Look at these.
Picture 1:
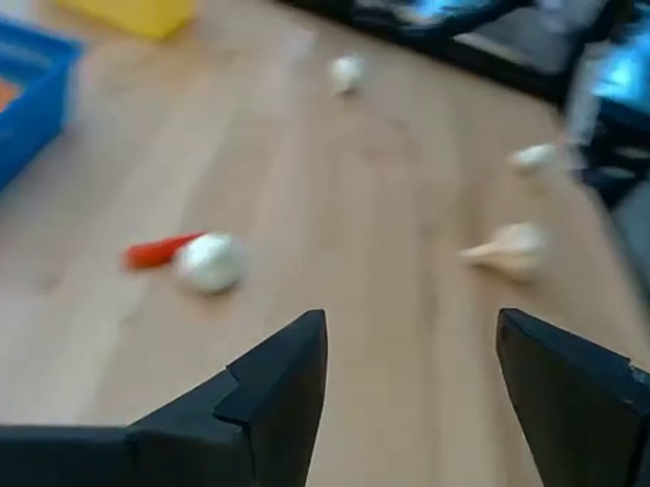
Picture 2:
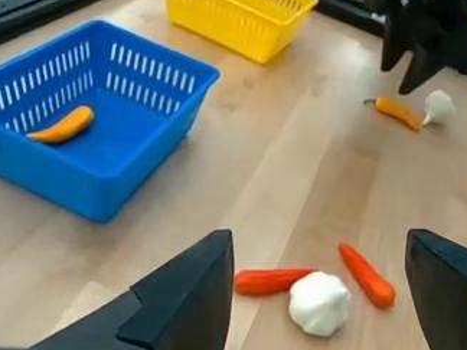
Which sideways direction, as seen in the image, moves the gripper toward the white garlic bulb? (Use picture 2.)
right
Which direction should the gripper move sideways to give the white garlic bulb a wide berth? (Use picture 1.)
right
